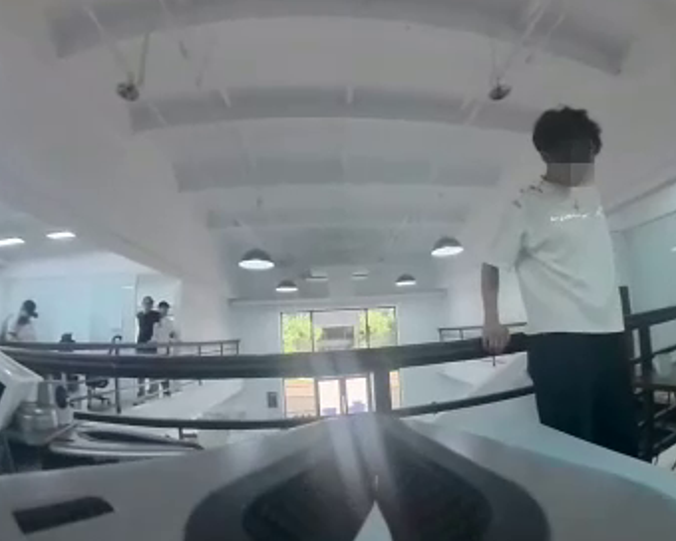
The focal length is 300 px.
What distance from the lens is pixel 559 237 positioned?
93.3 cm

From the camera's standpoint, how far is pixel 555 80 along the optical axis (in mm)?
2664

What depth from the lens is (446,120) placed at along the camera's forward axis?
11.722 ft

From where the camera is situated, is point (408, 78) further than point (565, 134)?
Yes

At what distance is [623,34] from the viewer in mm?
1741

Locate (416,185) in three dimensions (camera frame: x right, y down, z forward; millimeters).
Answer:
(1364, -1509, 5056)

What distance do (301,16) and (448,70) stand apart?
1738 mm

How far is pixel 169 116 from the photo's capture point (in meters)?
3.533

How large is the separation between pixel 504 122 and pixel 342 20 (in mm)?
2569

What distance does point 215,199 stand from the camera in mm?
5360

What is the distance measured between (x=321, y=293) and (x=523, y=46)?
5809mm

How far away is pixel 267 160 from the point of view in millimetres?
4674

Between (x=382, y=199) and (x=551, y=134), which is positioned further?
(x=382, y=199)

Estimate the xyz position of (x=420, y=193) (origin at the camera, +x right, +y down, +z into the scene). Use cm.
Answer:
(150.5, -143.3, 530.0)

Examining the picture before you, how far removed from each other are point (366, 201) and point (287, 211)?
157.7cm

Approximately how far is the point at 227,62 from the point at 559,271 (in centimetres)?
362.2

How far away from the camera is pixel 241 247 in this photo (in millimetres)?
6789

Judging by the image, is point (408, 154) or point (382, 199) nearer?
point (408, 154)

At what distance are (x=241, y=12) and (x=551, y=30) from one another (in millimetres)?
2894

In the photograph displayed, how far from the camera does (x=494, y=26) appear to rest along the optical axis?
2158 millimetres

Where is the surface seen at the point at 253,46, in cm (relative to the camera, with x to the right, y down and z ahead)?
(-93.9, -229.6, 268.6)

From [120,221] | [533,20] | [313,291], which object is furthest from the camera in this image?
[313,291]

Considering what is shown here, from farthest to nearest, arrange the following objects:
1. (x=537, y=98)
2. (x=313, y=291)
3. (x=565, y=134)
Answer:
(x=313, y=291) > (x=537, y=98) > (x=565, y=134)
